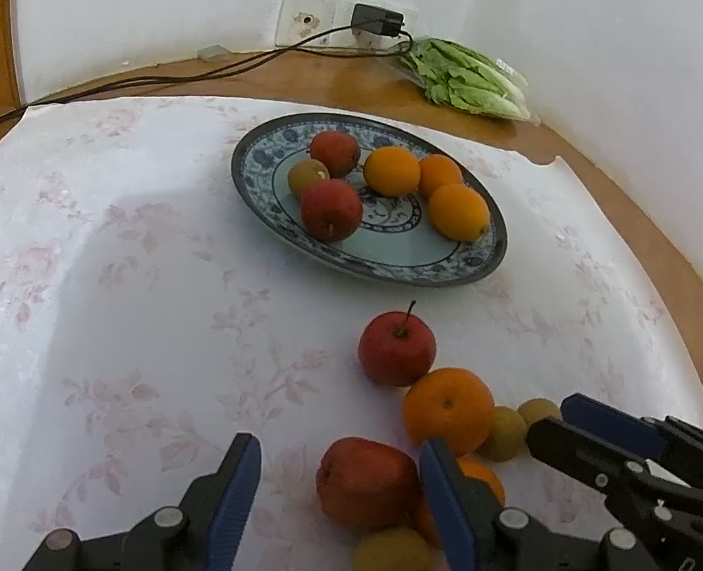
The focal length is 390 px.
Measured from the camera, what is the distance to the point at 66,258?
0.155m

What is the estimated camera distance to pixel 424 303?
199 mm

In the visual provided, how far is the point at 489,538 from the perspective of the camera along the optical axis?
0.064 m

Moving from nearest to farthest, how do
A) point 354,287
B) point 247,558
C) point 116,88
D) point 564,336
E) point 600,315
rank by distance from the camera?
point 247,558
point 354,287
point 564,336
point 600,315
point 116,88

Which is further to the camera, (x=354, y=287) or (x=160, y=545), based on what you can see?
(x=354, y=287)

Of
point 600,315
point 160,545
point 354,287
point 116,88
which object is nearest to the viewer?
point 160,545

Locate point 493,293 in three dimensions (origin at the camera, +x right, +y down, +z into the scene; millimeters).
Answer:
(86, 3, 223)

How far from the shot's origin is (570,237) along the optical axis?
30.4 cm

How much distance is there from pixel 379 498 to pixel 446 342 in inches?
3.90

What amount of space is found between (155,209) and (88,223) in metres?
0.040

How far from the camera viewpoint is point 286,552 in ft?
0.345

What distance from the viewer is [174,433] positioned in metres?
0.121

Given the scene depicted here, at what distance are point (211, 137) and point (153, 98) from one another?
0.366 feet

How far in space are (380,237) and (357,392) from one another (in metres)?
0.096

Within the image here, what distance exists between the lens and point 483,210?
0.722 feet

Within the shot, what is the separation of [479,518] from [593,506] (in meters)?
0.136

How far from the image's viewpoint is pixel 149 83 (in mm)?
317

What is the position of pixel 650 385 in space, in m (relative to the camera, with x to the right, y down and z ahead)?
(0.225, 0.064, 0.216)

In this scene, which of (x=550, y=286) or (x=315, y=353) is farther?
(x=550, y=286)

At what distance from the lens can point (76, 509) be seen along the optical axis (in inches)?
3.55

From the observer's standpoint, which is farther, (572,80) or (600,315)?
(572,80)

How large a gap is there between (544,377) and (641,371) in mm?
116

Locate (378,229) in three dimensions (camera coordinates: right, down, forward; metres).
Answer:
(0.016, -0.033, 0.222)
